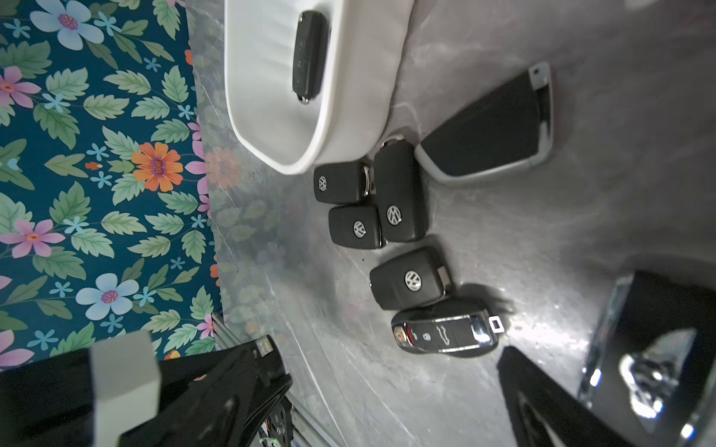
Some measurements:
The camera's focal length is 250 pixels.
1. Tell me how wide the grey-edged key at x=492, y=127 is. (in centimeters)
About 3.9 cm, judging by the image.
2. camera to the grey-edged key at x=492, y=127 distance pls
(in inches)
4.8 in or so.
